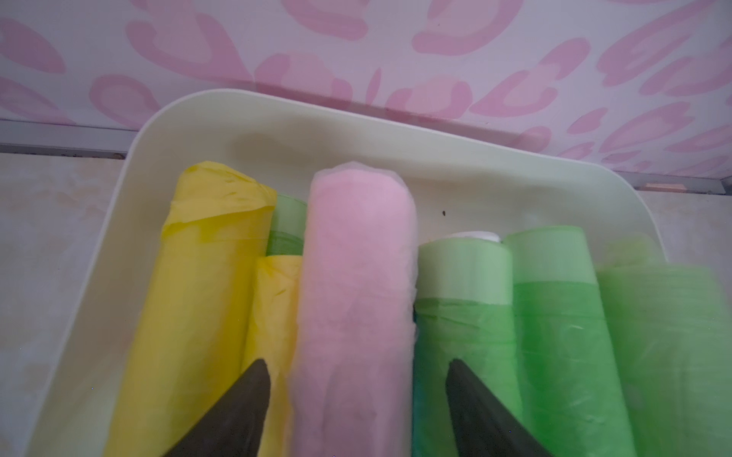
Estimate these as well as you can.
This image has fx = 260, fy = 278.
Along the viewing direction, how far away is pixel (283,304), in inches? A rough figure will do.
~5 inches
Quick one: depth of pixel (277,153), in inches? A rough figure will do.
~8 inches
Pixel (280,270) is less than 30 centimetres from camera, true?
yes
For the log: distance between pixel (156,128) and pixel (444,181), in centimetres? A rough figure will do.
~21 centimetres
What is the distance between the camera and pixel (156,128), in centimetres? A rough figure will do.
~14 centimetres
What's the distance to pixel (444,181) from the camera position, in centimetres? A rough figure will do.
~23 centimetres
